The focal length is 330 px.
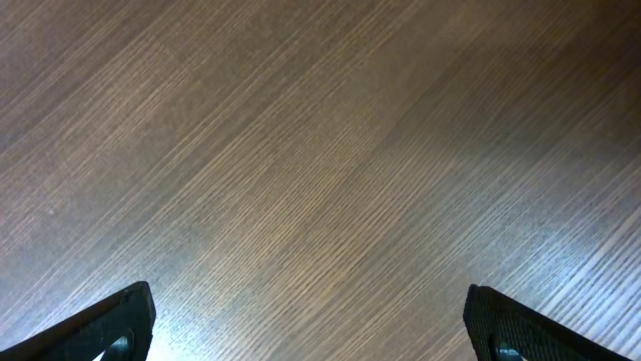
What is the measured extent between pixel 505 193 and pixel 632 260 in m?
0.10

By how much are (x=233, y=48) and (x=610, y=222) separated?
0.32 meters

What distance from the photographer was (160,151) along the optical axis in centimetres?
25.9

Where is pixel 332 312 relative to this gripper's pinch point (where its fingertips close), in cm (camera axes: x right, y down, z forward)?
(1.1, 6.6, 15.2)

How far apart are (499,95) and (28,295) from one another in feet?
1.33

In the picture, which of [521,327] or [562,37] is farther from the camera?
[562,37]

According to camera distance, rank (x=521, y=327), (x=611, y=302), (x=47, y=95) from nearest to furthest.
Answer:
(x=521, y=327), (x=611, y=302), (x=47, y=95)

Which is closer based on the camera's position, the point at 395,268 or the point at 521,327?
the point at 521,327

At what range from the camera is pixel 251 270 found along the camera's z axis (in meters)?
0.25

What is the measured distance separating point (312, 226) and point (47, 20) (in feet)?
0.92

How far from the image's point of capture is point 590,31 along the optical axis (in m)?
0.25

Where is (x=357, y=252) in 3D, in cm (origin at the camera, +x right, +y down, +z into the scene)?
(3.0, 5.6, 24.8)

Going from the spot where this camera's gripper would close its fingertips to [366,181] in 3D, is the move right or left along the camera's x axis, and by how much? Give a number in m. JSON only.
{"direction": "right", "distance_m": 0.038}

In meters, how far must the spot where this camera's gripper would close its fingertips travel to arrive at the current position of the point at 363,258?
0.16

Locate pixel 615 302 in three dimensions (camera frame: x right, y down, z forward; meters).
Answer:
(0.221, 0.091, 0.239)

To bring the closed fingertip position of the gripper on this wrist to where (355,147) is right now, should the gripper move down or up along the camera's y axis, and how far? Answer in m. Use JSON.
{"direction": "up", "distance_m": 0.059}

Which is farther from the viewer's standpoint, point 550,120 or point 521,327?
point 550,120

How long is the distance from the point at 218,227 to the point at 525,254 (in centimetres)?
23.5

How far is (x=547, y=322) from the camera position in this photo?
68mm

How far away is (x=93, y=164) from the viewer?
26.1 cm

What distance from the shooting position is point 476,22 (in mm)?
254

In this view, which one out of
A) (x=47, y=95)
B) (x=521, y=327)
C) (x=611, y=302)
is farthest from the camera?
(x=47, y=95)

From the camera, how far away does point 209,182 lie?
0.26 meters

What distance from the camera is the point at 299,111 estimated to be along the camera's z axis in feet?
0.84

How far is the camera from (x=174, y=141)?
0.26 m

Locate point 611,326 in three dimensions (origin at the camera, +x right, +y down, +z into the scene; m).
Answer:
(0.217, 0.109, 0.238)

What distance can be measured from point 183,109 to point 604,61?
0.33 meters
